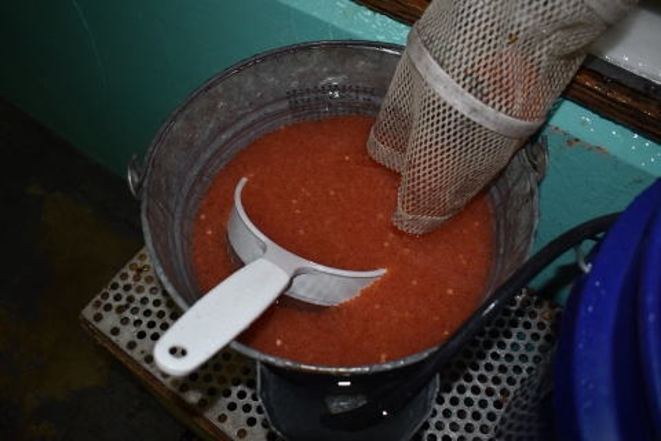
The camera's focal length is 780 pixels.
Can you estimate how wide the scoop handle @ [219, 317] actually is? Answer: Around 4.4 centimetres.
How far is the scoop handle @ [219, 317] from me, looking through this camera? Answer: Around 66.7 centimetres.
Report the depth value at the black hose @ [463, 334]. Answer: Around 63.8 centimetres.
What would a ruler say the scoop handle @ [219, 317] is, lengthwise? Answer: Around 13.6 centimetres.
